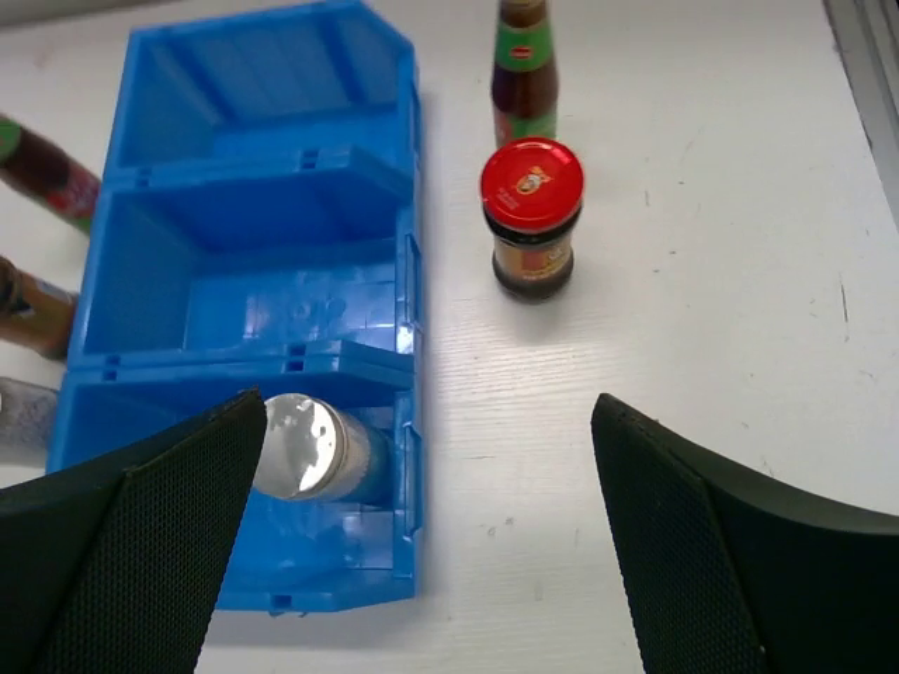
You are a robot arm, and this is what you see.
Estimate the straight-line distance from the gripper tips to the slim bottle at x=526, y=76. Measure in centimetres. 31.6 centimetres
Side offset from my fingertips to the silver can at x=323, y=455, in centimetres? 6.1 centimetres to the left
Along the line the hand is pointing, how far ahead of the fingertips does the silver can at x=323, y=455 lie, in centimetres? 5.7 centimetres
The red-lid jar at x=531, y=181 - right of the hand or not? yes
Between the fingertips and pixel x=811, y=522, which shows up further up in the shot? the fingertips
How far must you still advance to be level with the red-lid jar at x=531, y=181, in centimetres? 21.5 centimetres
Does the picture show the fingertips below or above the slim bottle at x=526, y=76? below
